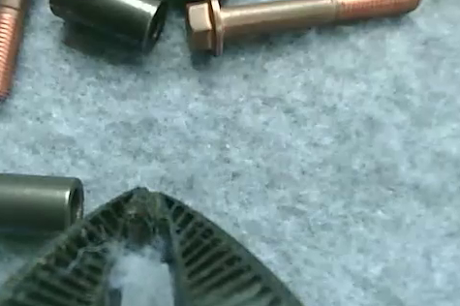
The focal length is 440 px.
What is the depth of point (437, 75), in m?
0.141
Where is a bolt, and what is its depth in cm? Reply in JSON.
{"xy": [214, 24], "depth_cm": 13.2}
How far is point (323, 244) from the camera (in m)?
0.135
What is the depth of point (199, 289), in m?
0.089
